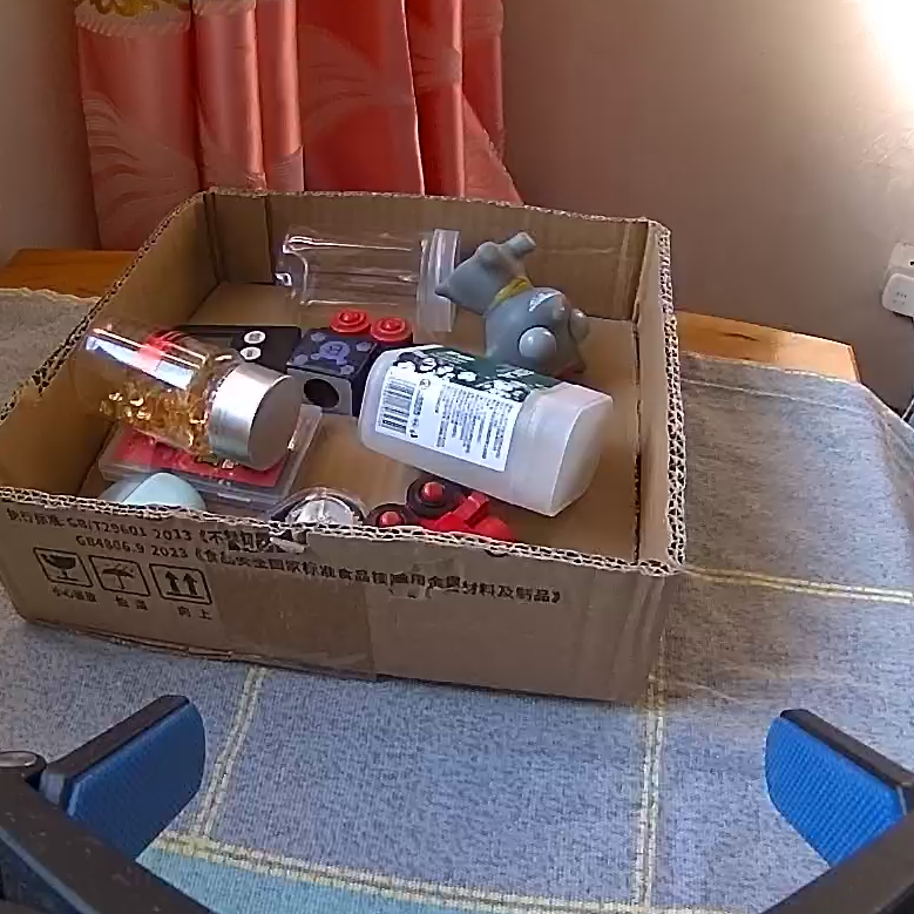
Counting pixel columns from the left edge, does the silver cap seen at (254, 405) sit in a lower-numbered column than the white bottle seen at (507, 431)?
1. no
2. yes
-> 2
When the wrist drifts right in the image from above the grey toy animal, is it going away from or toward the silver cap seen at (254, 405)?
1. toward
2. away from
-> 2
